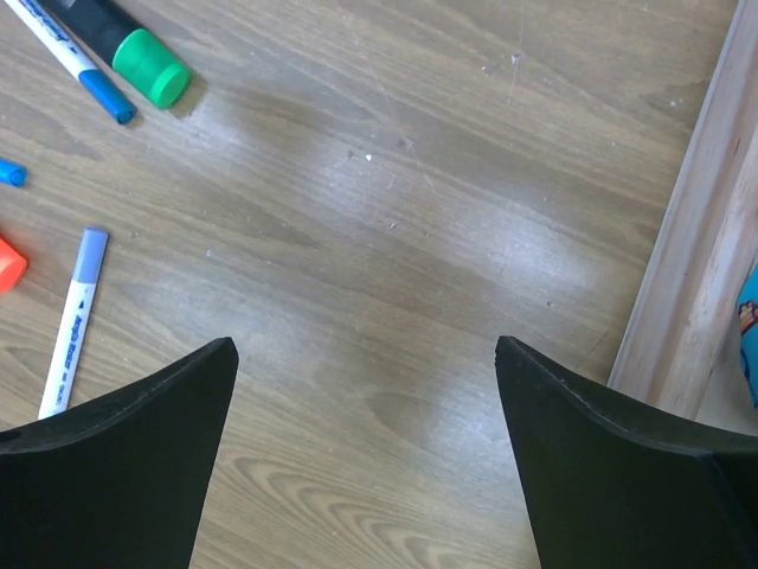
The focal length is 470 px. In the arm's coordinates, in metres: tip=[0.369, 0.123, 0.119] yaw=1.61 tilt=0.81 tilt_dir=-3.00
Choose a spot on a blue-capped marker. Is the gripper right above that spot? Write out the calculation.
Blue-capped marker: at (38, 20)
Spot straight below the gripper: (391, 311)
Offset right in the image ≈ -0.186 m
Offset up in the image ≈ 0.157 m
Image right, in the arm's axes = (cos(yaw), sin(yaw)) = (cos(1.61), sin(1.61)) = (-0.039, 0.999)
Image up, in the arm's axes = (-sin(yaw), cos(yaw)) = (-0.999, -0.039)
Move = offset right * image right + offset up * image up = -0.186 * (-0.039, 0.999) + 0.157 * (-0.999, -0.039) = (-0.150, -0.192) m
Goal = tip + move = (0.369, 0.123) + (-0.150, -0.192) = (0.219, -0.069) m
Distance to move = sqrt((-0.150)^2 + (-0.192)^2) = 0.244 m
Lined up (within 0.02 m)? 0.244 >= 0.02, so no
